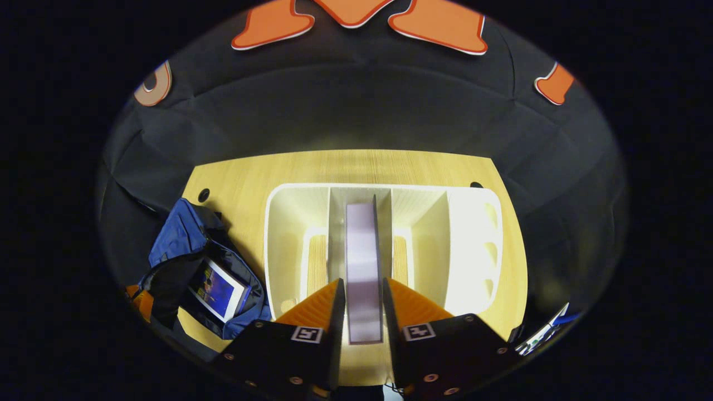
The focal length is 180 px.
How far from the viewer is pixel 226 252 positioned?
309mm

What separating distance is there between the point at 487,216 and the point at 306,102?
1.272 feet

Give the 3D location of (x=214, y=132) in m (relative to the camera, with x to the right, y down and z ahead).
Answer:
(-0.359, -0.206, 0.304)

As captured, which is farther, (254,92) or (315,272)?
(315,272)

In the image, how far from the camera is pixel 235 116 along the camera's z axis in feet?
0.905

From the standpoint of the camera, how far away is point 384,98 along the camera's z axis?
0.274 metres

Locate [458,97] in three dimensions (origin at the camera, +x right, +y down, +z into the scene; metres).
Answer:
(0.193, -0.235, 0.241)

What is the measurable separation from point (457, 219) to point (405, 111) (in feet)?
0.844

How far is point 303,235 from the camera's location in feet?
1.188

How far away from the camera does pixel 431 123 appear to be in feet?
1.127

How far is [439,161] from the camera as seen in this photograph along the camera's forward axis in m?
0.482

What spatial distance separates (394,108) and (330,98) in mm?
127

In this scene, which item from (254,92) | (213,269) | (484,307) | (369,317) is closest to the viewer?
(369,317)

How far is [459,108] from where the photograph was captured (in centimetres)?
27.5

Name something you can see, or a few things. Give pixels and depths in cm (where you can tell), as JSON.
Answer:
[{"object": "bookshelf", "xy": [473, 245], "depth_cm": 21.8}, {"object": "blue cover", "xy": [216, 289]}, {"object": "schoolbag", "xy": [178, 239]}]

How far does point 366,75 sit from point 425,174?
13.04 inches

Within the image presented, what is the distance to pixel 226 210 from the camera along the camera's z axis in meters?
0.407

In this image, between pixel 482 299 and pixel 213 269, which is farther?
pixel 213 269
